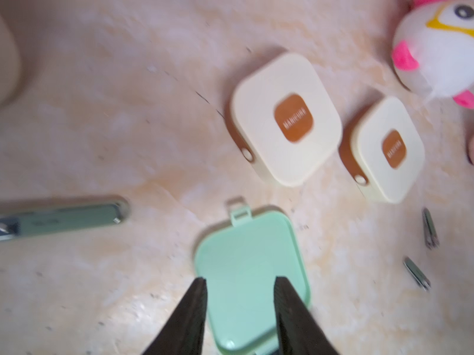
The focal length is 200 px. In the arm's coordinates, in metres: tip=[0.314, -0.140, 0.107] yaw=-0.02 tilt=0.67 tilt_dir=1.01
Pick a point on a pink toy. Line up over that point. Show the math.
Pink toy: at (448, 33)
Spot straight below the gripper: (200, 244)
Error right in the picture ≈ 0.262 m
Error up in the picture ≈ 0.212 m
Picture right, in the arm's axes = (cos(yaw), sin(yaw)) = (cos(-0.02), sin(-0.02)) = (1.000, -0.020)
Picture up, in the arm's axes = (-sin(yaw), cos(yaw)) = (0.020, 1.000)
Move = error right × picture right + error up × picture up = 0.262 × (1.000, -0.020) + 0.212 × (0.020, 1.000) = (0.266, 0.207) m
New position = tip + move = (0.314, -0.140) + (0.266, 0.207) = (0.580, 0.067) m
Distance to move = √(0.266² + 0.207²) = 0.337 m
Lined up already (within 0.02 m)? 0.337 ≥ 0.02, so no
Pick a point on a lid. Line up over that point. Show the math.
Lid: at (284, 115)
Spot straight below the gripper: (200, 244)
Error right in the picture ≈ 0.072 m
Error up in the picture ≈ 0.111 m
Picture right, in the arm's axes = (cos(yaw), sin(yaw)) = (cos(-0.02), sin(-0.02)) = (1.000, -0.020)
Picture up, in the arm's axes = (-sin(yaw), cos(yaw)) = (0.020, 1.000)
Move = error right × picture right + error up × picture up = 0.072 × (1.000, -0.020) + 0.111 × (0.020, 1.000) = (0.074, 0.110) m
New position = tip + move = (0.314, -0.140) + (0.074, 0.110) = (0.388, -0.030) m
Distance to move = √(0.074² + 0.110²) = 0.133 m
Lined up already (within 0.02 m)? 0.133 ≥ 0.02, so no
